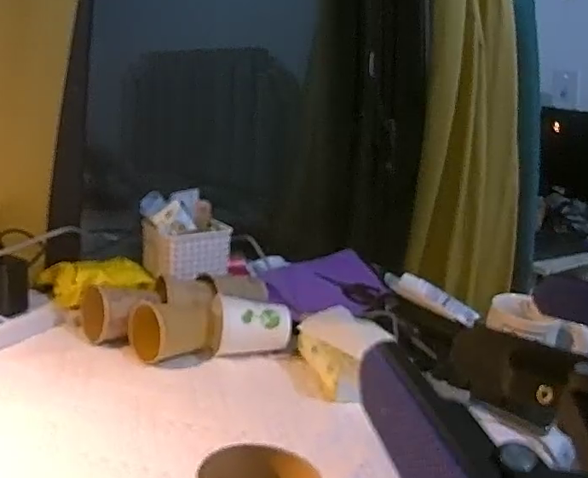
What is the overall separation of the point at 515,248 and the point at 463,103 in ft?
1.231

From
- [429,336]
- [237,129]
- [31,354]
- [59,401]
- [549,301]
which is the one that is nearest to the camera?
[549,301]

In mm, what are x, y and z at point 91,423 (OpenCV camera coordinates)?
(-173, 170, 423)

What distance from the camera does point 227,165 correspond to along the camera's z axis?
1007mm

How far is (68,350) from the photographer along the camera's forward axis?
542mm

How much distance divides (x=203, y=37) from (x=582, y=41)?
1738 mm

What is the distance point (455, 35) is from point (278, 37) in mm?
437

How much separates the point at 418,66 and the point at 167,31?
0.689 m

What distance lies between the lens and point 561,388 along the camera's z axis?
13.1 centimetres

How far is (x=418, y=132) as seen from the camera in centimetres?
124.7

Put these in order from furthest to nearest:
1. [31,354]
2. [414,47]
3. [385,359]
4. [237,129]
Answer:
[414,47]
[237,129]
[31,354]
[385,359]

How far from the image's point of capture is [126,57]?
0.719m

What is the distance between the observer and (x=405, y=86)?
124.9cm

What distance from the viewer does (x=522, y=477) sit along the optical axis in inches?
3.06

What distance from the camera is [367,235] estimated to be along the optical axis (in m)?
1.317

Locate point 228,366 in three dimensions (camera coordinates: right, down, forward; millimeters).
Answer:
(-69, 144, 575)

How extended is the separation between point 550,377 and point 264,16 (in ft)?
3.404

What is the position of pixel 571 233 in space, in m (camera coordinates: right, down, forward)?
(0.946, -0.006, 1.581)

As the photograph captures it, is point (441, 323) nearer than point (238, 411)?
No

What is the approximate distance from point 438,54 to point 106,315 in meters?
0.991

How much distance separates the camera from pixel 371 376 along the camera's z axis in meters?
0.119

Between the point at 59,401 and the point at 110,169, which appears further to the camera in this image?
the point at 110,169

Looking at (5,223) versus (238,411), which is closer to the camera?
(238,411)
